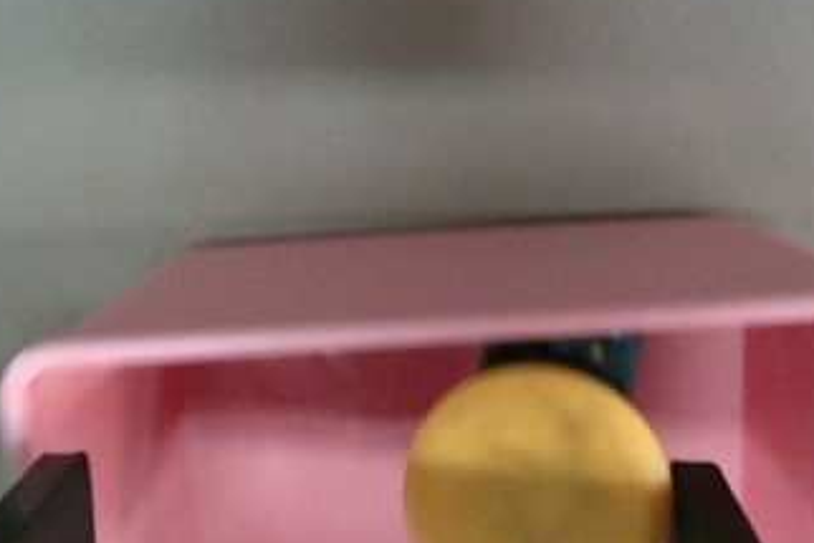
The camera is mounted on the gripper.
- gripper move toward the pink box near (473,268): 1 centimetre to the right, then 3 centimetres up, then 2 centimetres forward
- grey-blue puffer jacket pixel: grey-blue puffer jacket not visible
